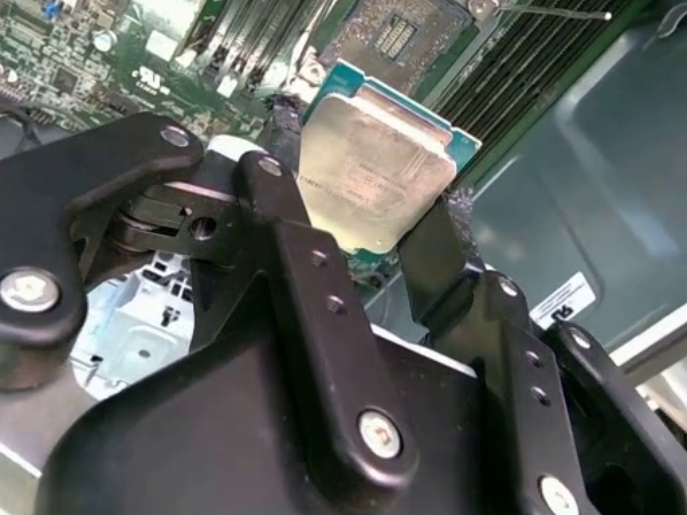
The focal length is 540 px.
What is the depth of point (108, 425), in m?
0.055
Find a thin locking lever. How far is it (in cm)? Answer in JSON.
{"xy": [550, 14], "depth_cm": 25.0}
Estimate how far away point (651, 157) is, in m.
0.210
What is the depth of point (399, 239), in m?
0.157
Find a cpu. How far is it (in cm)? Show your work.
Position in the image: (376, 169)
Edge pixels: (301, 127), (430, 207)
Size in pixels = sqrt((430 - 301)^2 + (207 - 127)^2) = 152 px
True size ≈ 4.2 cm
Depth = focal length * true size / size in pixels = 540 * 4.2 / 152 = 14.9 cm
